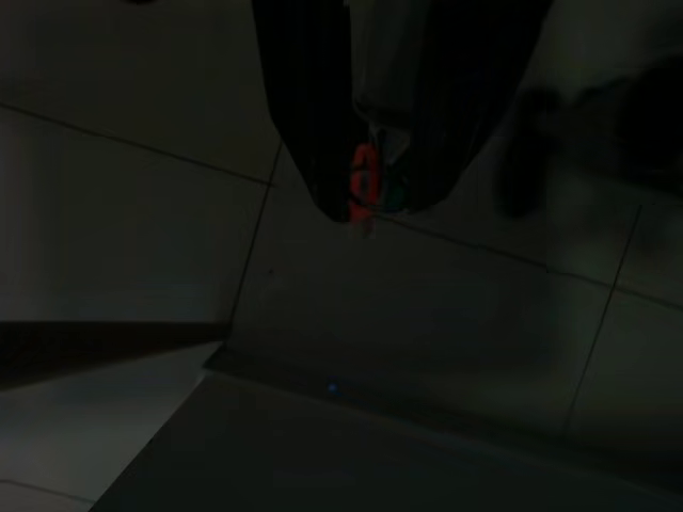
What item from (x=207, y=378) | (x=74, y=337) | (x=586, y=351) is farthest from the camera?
(x=586, y=351)

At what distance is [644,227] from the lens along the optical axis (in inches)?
25.54

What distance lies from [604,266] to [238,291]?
566 millimetres

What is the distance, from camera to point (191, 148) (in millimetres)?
609

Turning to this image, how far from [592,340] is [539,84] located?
0.405 metres

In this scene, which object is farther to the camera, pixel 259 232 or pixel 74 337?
pixel 259 232

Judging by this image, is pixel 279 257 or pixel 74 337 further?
pixel 279 257

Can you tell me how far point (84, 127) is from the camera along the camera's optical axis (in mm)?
604

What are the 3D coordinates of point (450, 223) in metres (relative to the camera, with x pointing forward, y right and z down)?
(0.635, 0.161, -0.063)

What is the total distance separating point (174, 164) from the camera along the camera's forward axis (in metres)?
0.610

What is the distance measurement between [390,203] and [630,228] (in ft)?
2.300

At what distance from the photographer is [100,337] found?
319mm

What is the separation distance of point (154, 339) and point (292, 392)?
228mm

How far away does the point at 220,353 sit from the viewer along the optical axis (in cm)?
64.0

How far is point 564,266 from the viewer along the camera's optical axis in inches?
25.75

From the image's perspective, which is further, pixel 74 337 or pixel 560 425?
pixel 560 425

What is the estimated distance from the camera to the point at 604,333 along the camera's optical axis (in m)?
0.674

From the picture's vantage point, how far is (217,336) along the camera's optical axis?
59.6 centimetres

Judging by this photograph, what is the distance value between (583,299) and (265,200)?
1.693 feet

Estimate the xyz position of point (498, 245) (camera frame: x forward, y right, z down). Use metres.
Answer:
(0.644, 0.236, -0.030)

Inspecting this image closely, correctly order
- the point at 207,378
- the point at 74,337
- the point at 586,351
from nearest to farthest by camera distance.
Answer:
the point at 74,337
the point at 207,378
the point at 586,351

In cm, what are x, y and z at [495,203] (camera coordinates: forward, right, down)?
(63.2, 22.7, -9.3)

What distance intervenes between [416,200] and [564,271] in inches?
25.64
